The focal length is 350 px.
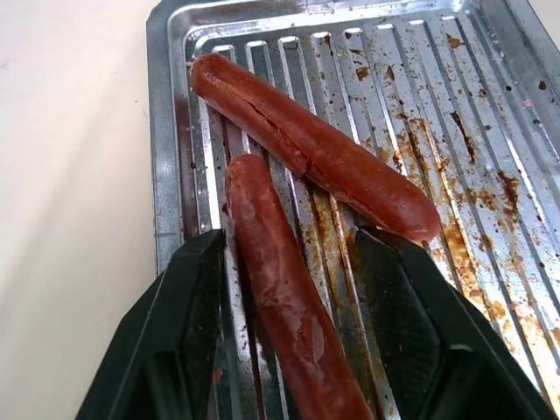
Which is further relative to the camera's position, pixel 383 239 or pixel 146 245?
pixel 146 245

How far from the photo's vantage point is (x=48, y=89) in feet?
0.450

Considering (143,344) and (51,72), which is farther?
(51,72)

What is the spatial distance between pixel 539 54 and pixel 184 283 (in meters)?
0.143

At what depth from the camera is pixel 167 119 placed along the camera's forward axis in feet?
0.371

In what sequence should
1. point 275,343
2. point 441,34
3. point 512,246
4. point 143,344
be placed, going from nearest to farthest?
point 143,344 → point 275,343 → point 512,246 → point 441,34

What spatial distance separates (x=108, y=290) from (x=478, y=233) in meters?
0.121

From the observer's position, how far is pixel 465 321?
63mm

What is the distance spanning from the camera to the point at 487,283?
0.104m

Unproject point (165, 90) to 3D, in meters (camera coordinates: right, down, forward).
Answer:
(-0.037, -0.040, 0.117)

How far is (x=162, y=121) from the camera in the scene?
0.370 ft

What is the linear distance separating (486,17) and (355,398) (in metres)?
0.147

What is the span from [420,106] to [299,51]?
49 millimetres

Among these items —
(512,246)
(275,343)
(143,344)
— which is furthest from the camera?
(512,246)

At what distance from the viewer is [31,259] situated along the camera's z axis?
0.117 m

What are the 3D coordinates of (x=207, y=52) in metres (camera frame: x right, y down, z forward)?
(-0.025, -0.060, 0.131)

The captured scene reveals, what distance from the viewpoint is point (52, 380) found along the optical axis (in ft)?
0.344

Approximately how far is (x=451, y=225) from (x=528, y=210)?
2.7 cm

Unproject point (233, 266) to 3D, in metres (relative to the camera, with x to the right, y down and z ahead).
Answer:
(-0.013, 0.017, 0.106)

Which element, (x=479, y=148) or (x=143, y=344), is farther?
(x=479, y=148)

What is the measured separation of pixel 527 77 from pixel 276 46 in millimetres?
92

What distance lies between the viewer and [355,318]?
10.0 cm

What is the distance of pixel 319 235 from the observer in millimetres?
109
